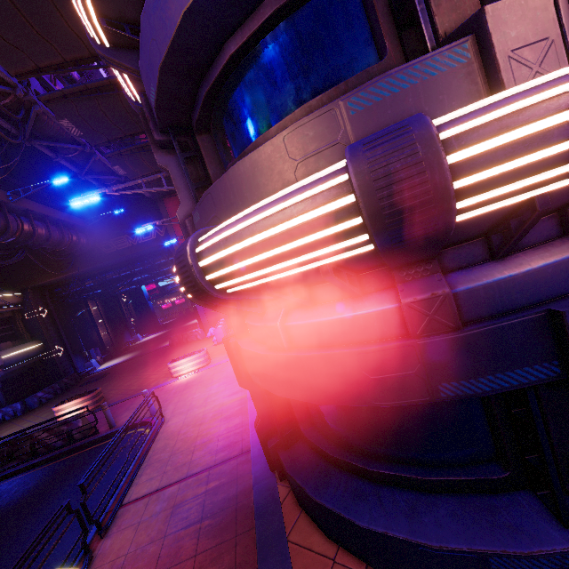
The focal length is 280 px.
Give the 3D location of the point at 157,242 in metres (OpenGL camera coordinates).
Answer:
(-11.60, 3.87, -26.05)

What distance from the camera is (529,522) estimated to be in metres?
2.97

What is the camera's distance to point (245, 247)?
102 inches

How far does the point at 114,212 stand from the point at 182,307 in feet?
173

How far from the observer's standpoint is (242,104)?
3.87m

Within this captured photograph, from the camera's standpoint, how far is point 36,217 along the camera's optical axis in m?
19.2

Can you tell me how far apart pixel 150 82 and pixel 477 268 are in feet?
16.3

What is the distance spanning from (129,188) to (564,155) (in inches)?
1108

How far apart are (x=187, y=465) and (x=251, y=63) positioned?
858 cm

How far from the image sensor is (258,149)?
119 inches

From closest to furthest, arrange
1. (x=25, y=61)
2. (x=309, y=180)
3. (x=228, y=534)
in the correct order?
(x=309, y=180)
(x=228, y=534)
(x=25, y=61)

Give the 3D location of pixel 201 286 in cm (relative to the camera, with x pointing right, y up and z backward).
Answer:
(-92, -2, -316)

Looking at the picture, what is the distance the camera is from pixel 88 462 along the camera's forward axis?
976cm

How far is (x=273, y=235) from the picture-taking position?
7.88 feet

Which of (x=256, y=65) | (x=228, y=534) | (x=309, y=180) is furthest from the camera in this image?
(x=228, y=534)

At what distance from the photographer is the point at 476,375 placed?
8.62 ft

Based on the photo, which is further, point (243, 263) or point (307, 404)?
point (307, 404)

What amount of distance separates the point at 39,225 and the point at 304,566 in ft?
75.8

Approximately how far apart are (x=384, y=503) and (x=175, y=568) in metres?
3.66

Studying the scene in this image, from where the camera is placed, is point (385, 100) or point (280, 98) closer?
point (385, 100)

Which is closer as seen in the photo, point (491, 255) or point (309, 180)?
point (309, 180)

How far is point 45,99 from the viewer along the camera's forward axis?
412 inches

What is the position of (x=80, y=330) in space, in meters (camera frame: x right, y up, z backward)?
(-22.30, -5.00, -31.09)
